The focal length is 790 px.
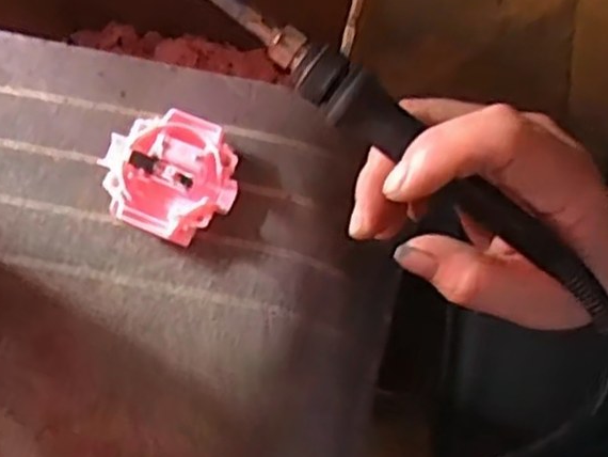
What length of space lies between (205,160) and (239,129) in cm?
2.8

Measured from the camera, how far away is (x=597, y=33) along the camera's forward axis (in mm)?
1207

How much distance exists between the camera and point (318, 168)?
347mm

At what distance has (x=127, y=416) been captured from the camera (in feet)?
0.999

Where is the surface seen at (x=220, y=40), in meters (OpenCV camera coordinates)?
(-0.106, -0.235, 1.026)

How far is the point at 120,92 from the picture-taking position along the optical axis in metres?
0.354

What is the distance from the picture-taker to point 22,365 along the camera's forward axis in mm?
310

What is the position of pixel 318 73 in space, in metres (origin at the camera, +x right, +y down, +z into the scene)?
(0.005, -0.053, 0.279)

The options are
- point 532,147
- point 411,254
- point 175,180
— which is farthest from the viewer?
point 175,180

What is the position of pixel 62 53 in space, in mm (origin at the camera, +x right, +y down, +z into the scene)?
(-107, -77, 360)

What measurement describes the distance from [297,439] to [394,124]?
0.132 m

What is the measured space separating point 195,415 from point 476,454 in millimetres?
322

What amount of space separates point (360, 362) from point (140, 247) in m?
0.113

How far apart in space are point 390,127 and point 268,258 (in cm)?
8.2

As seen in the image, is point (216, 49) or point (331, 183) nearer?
point (331, 183)

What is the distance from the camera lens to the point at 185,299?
322 millimetres

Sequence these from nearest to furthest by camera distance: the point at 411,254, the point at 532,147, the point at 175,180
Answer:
the point at 532,147 → the point at 411,254 → the point at 175,180

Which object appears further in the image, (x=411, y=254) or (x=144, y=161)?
(x=144, y=161)

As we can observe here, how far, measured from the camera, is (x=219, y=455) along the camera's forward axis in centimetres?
30.1

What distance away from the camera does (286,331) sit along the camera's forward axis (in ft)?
1.060

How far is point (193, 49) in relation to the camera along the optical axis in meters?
0.998

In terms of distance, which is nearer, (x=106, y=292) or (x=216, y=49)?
(x=106, y=292)

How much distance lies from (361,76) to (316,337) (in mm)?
113
